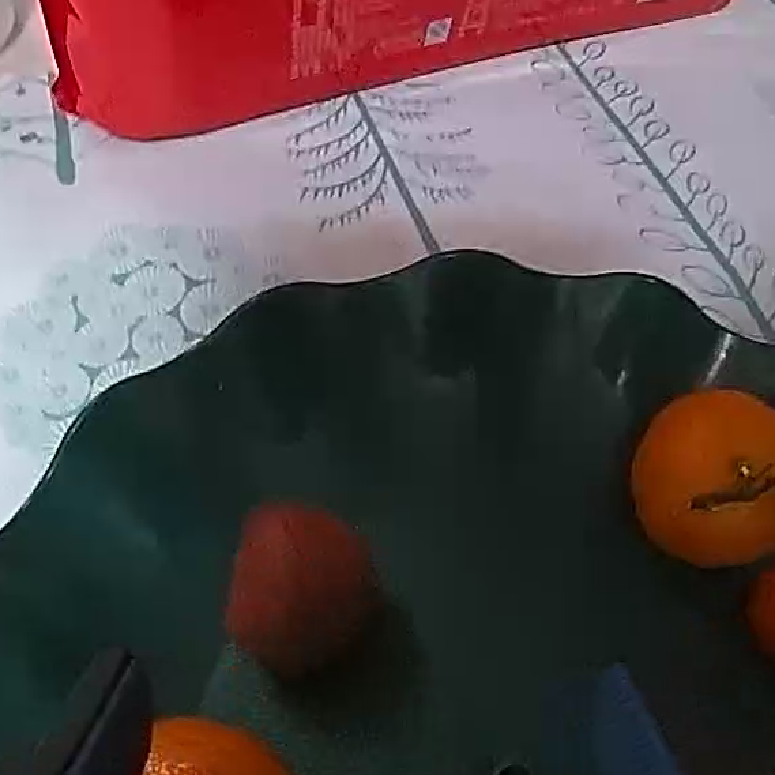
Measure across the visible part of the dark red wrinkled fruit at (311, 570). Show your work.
Real size ≈ 3.6 cm
Opposite edges: (282, 679), (327, 512)
Size in the image = √((327 - 282)² + (679 - 512)²) = 173 px
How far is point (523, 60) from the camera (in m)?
0.280
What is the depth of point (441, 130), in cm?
26.0
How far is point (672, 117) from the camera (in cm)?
26.8
